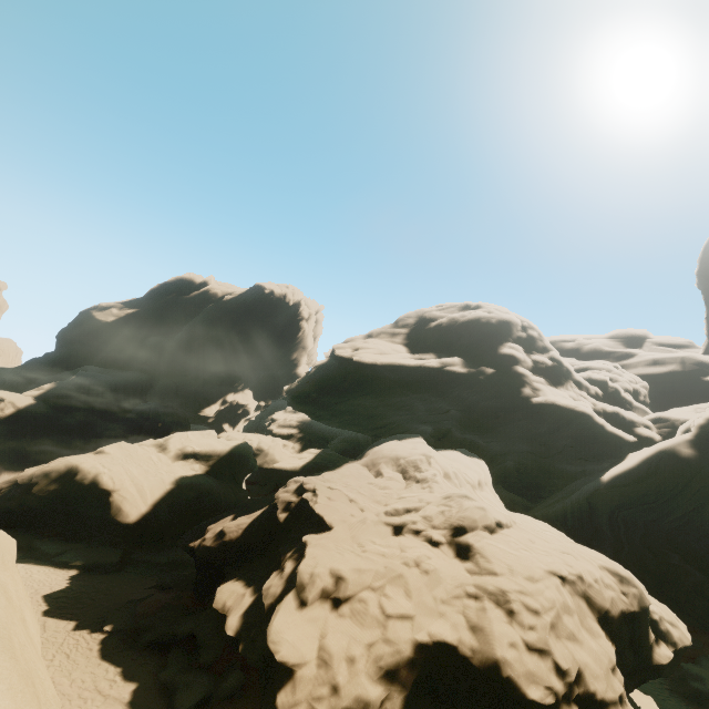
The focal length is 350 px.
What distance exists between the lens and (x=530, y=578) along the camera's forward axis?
1212 cm

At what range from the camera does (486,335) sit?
1410 inches

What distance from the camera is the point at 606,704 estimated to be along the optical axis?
10.2 meters

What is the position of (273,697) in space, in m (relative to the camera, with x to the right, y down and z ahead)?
(-2.10, 8.83, 9.13)

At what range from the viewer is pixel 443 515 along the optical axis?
15156 millimetres

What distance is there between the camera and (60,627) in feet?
49.2

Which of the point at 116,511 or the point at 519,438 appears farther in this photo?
the point at 519,438

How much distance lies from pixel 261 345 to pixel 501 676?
57.7 m

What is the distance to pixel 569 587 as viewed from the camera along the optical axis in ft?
41.6

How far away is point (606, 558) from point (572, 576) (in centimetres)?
330

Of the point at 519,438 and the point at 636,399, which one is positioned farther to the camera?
the point at 636,399

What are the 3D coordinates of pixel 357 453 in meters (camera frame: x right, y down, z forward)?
(0.31, 11.18, 39.97)

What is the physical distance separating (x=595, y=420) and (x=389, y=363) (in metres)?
21.1

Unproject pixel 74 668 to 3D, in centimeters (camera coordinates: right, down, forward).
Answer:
(-998, 1121, 1265)

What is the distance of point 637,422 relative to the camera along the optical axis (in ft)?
123

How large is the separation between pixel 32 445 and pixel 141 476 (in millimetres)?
22189

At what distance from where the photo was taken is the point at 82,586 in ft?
62.2

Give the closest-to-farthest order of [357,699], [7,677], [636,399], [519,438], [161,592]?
[7,677] < [357,699] < [161,592] < [519,438] < [636,399]

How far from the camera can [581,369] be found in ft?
170

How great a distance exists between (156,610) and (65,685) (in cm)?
453

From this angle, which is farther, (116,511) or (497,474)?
(497,474)

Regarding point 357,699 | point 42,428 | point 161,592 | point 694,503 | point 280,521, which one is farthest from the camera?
point 42,428

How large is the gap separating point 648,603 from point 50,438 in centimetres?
5337
